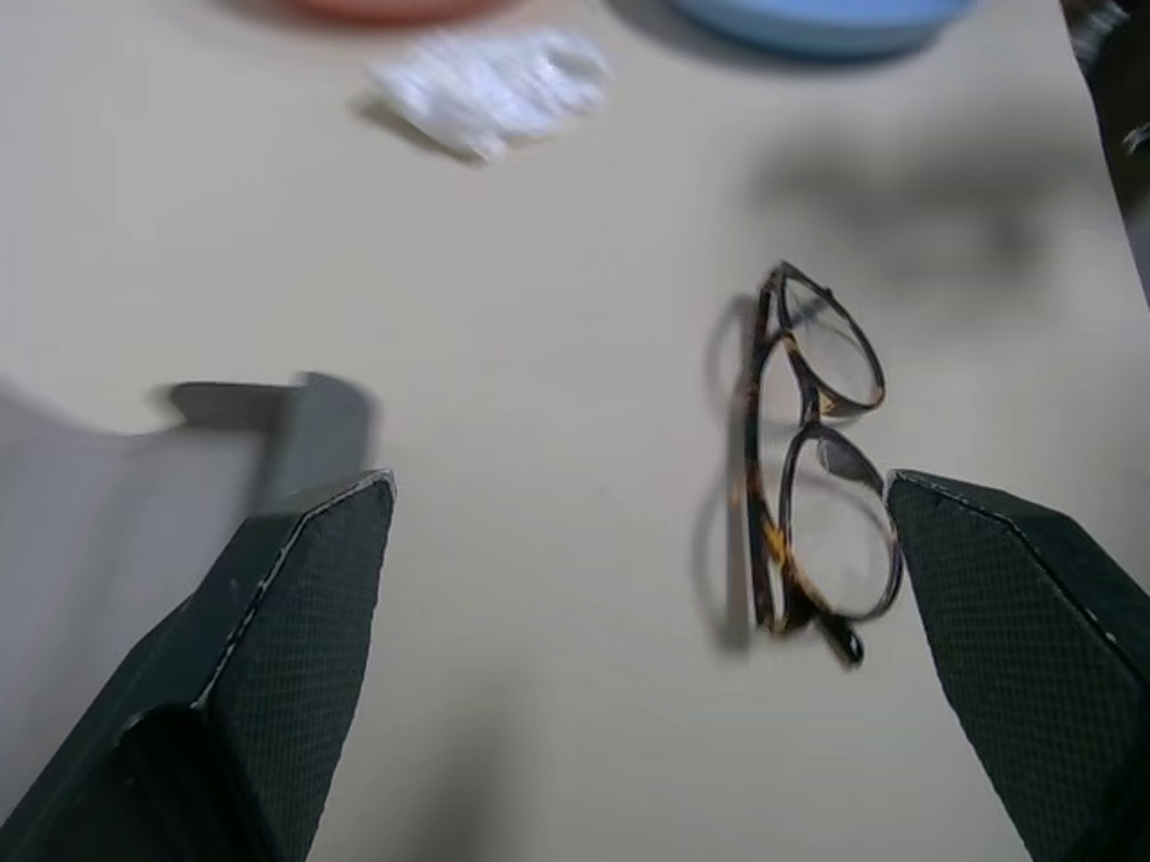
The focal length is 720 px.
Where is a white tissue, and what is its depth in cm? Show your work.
Pixel: (480, 94)
Opposite edges: (387, 104), (602, 87)
Span in pixels = sqrt((602 - 387)^2 + (104 - 87)^2) = 216 px
Actual span ≈ 9.7 cm
Depth = focal length * actual span / span in pixels = 720 * 9.7 / 216 = 32.3 cm
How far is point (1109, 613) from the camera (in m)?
0.062
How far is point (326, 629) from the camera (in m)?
0.076
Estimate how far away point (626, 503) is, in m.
0.205
